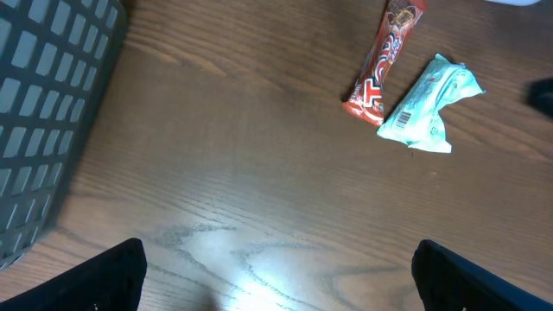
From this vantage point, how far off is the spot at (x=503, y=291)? Maybe 61 mm.
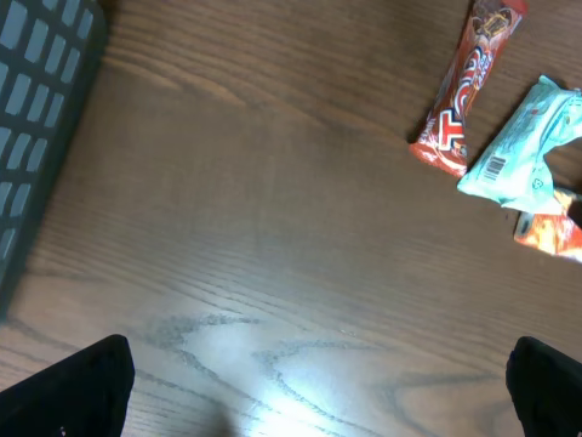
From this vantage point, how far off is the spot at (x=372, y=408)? Maybe 358 mm.
